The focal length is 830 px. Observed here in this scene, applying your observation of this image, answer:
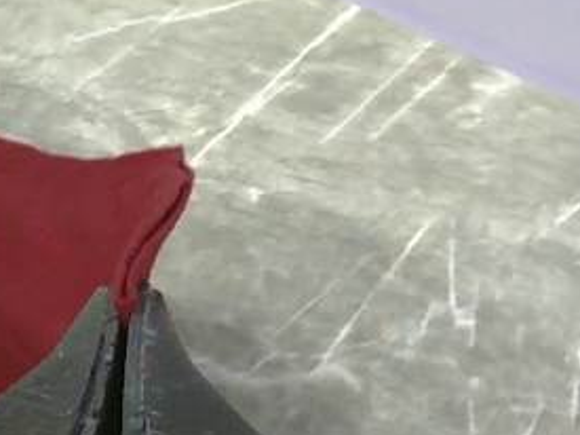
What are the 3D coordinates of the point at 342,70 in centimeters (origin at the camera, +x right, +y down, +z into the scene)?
(2.8, -8.1, 46.8)

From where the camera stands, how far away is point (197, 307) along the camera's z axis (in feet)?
1.339

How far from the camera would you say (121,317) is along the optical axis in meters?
0.126

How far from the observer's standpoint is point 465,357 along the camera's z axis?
1.368 feet

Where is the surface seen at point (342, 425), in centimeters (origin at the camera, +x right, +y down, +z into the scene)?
(2.3, 9.7, 39.7)

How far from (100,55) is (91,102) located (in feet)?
0.098

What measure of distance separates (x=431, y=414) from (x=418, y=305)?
5.3 cm

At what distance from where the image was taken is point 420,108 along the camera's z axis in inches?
18.30

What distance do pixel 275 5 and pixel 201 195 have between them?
126 millimetres

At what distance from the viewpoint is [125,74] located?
0.451 metres

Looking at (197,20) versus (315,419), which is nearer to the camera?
(315,419)

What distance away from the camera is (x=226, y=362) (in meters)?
0.400

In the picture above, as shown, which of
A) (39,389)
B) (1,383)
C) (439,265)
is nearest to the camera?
(39,389)

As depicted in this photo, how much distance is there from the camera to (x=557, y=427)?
1.348ft

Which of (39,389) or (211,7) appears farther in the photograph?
(211,7)

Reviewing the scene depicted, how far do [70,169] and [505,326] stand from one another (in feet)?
0.749

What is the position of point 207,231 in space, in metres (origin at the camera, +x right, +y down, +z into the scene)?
(-0.043, 0.007, 0.424)

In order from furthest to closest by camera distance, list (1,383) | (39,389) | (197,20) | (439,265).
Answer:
(197,20) > (439,265) > (1,383) > (39,389)

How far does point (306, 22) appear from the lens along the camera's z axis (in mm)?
477

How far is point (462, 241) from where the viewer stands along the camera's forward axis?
439 millimetres

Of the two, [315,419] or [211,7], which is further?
[211,7]

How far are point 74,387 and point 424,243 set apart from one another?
0.354 m

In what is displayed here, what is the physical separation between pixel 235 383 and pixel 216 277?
0.053 meters
